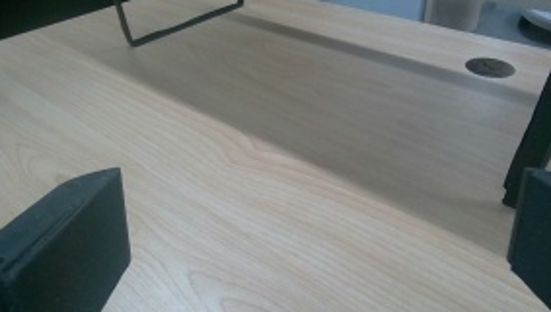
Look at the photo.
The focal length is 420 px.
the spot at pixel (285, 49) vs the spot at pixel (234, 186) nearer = spot at pixel (234, 186)
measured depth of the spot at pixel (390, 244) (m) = 0.272
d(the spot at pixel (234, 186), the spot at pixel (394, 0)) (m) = 1.753
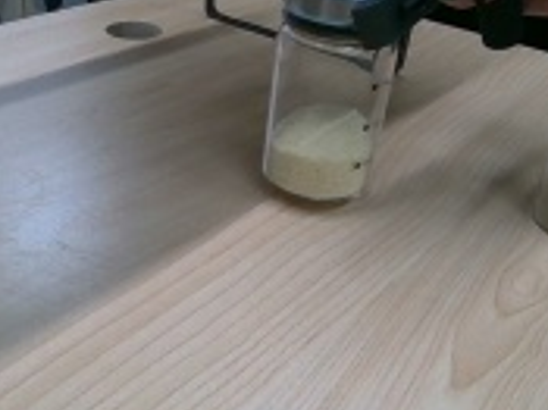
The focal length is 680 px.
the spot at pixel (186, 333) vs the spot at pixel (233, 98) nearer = spot at pixel (186, 333)
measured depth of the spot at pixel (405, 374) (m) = 0.305
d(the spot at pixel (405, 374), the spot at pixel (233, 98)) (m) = 0.303
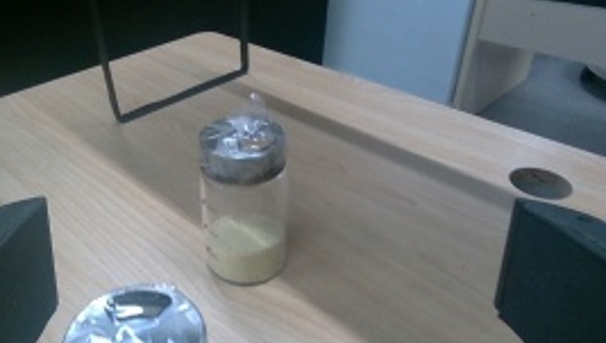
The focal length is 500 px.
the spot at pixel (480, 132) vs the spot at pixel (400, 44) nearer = spot at pixel (480, 132)
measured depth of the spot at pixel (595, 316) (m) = 0.080
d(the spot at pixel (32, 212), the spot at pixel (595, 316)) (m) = 0.090
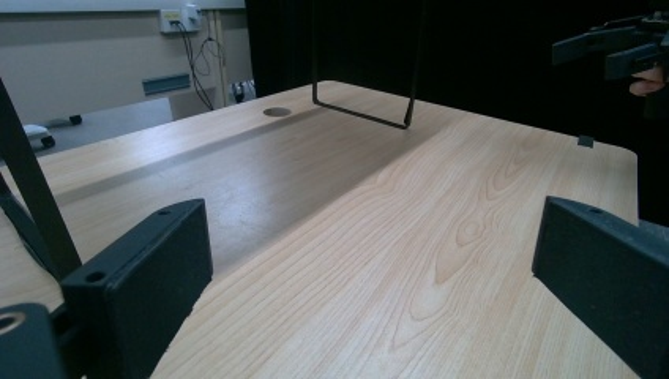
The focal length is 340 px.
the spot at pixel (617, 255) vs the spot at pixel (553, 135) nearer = spot at pixel (617, 255)
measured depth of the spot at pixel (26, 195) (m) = 0.200
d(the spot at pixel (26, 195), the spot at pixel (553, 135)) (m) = 0.746
